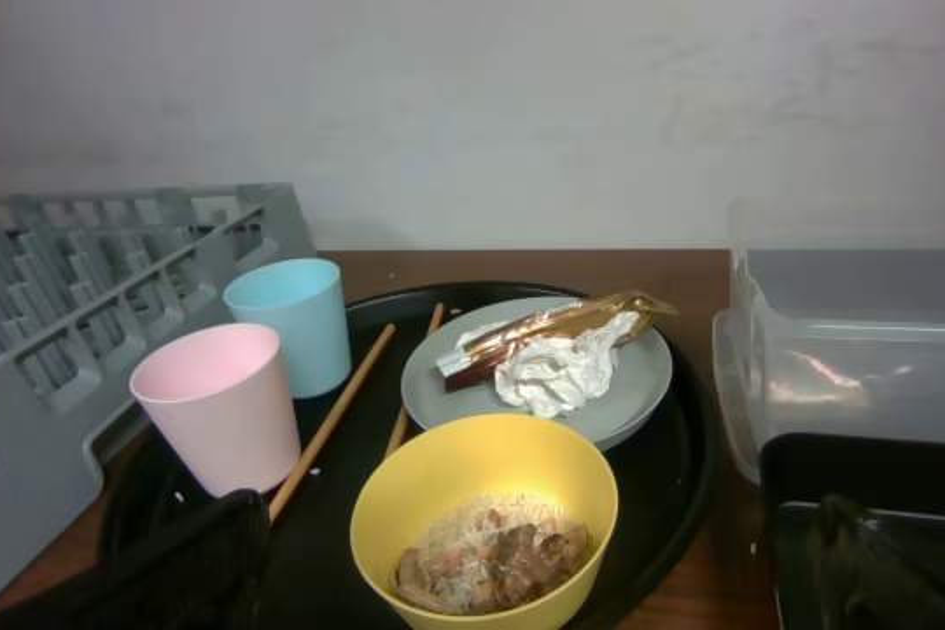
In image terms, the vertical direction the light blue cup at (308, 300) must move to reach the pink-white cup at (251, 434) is down.
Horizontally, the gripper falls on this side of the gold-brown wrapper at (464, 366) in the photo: right
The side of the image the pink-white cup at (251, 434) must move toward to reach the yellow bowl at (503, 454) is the right.
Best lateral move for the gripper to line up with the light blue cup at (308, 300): left.
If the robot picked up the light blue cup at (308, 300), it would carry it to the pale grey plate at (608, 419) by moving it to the right in the frame.
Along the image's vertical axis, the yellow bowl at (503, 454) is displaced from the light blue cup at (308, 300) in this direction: down.
